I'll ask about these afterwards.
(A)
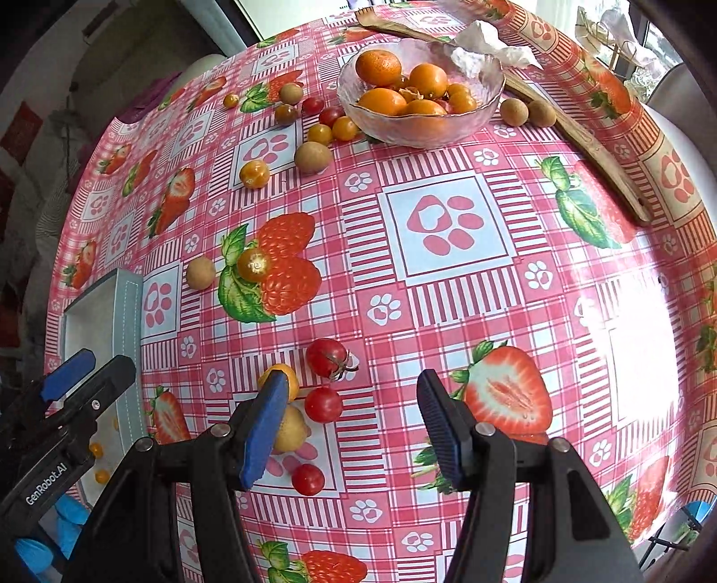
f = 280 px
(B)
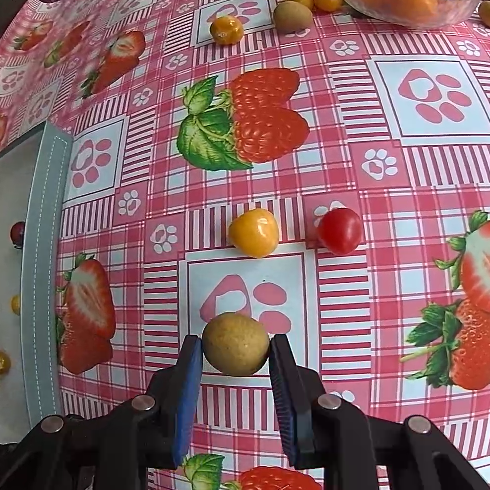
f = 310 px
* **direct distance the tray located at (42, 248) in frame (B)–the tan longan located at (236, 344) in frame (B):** 177 millimetres.
